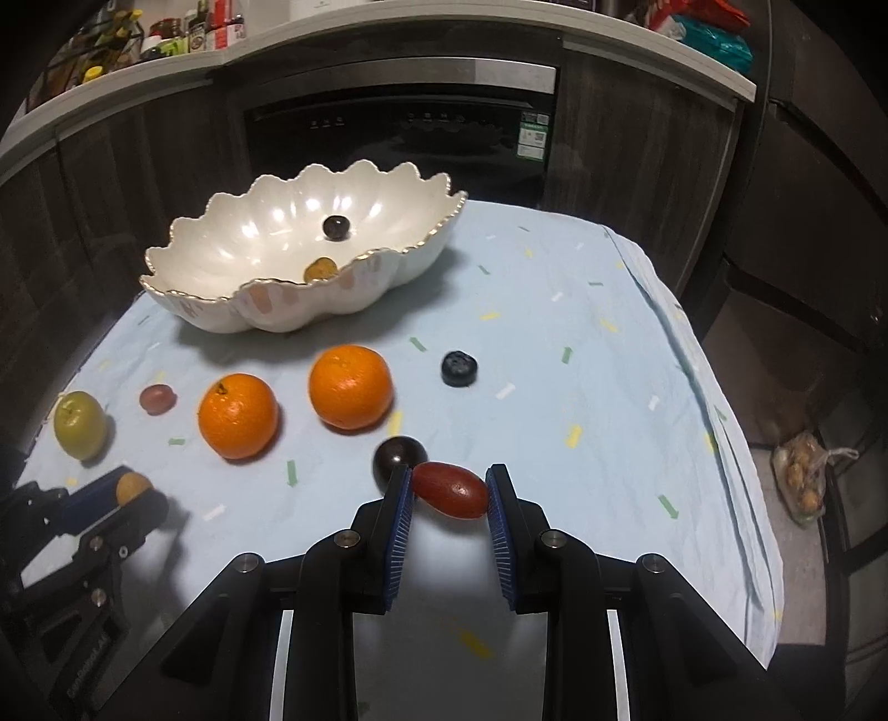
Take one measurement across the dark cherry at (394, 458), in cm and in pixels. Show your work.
Actual size ≈ 2.5 cm
Edges: (373, 474), (418, 442)
Size in the image = √((418 − 373)² + (474 − 442)²) = 55 px
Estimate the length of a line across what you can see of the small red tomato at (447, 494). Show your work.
Actual size ≈ 1.7 cm
Edges: (443, 513), (455, 466)
Size in the image = √((455 − 443)² + (513 − 466)²) = 49 px
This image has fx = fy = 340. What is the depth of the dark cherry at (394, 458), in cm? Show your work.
Distance = focal length × actual size / size in the image = 340 × 2.5 / 55 = 15.5 cm
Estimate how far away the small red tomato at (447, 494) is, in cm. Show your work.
Distance = focal length × actual size / size in the image = 340 × 1.7 / 49 = 11.8 cm
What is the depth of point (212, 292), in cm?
24.0
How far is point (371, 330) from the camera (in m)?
0.229
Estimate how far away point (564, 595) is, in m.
0.054
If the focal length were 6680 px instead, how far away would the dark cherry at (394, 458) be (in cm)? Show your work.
Distance = focal length × actual size / size in the image = 6680 × 2.5 / 55 = 303.6 cm
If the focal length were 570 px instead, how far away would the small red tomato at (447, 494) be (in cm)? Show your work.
Distance = focal length × actual size / size in the image = 570 × 1.7 / 49 = 19.8 cm
